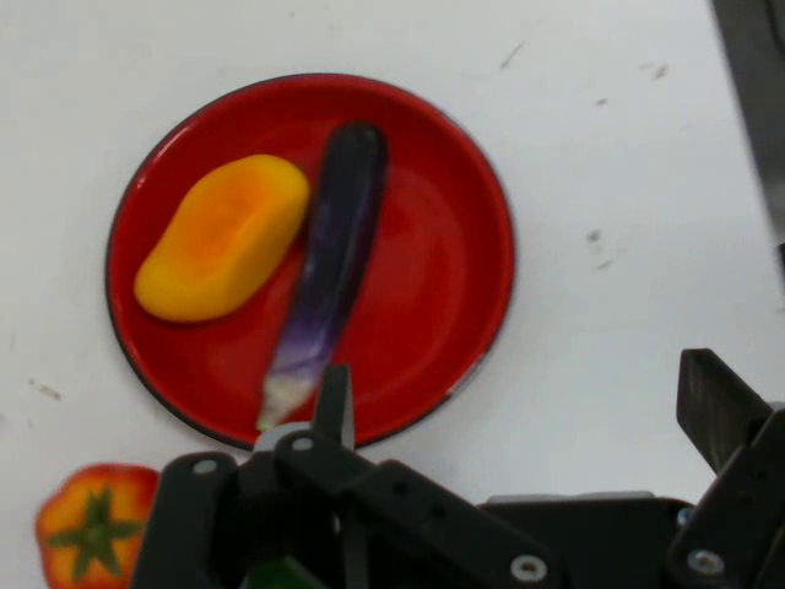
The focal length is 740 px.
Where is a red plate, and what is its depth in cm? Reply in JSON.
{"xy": [429, 281], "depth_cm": 44.7}
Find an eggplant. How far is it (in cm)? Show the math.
Pixel: (329, 271)
Opposite edges: (292, 413), (368, 124)
Apparent span = √((368 − 292)² + (413 − 124)²) = 299 px
Actual span ≈ 17.8 cm
Depth = focal length × actual span / apparent span = 740 × 17.8 / 299 = 44.1 cm
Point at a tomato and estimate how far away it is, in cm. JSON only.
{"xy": [96, 522], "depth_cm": 36.2}
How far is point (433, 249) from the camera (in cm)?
45.5
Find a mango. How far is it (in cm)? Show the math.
Pixel: (221, 237)
Opposite edges: (175, 321), (278, 157)
Apparent span = √((278 − 175)² + (321 − 157)²) = 194 px
Actual span ≈ 11.3 cm
Depth = focal length × actual span / apparent span = 740 × 11.3 / 194 = 43.1 cm
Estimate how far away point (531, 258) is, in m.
0.453
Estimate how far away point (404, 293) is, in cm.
44.6
